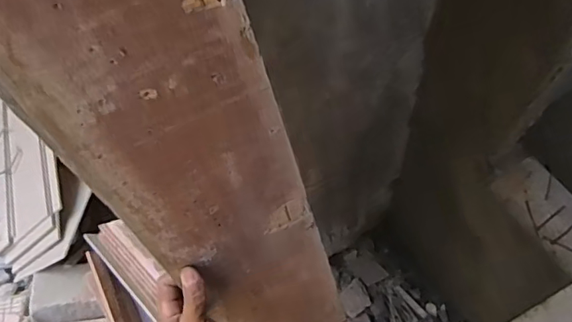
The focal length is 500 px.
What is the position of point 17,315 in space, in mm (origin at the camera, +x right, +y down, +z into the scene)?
(-705, 407, 1335)

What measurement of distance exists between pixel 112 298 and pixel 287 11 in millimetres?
1016

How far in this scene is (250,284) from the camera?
2.099 feet

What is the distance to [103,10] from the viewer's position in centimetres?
32.8

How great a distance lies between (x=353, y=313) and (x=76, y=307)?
788 mm

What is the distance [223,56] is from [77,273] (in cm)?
122.6

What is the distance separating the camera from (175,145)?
43.0cm

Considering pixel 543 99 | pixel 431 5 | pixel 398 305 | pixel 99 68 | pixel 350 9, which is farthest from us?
pixel 398 305

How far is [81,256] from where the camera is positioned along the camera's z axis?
147.1 centimetres

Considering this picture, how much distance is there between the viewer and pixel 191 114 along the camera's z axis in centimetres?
41.5

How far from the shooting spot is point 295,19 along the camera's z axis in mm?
613

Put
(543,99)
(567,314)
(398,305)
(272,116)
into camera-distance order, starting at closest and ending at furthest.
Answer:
(272,116)
(543,99)
(567,314)
(398,305)

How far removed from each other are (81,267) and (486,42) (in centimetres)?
122.1

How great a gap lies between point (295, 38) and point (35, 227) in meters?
1.16

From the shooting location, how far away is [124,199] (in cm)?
44.7

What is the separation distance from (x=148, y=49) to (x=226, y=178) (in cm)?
16.4

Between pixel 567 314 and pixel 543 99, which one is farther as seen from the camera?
pixel 567 314

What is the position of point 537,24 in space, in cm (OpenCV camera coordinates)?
(34.6, -18.9, 67.0)

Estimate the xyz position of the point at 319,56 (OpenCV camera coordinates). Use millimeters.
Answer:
(48, -148, 701)

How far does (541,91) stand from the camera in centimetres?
82.4

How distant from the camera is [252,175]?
50.0cm

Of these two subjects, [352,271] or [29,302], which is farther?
[352,271]

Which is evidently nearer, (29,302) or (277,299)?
(277,299)
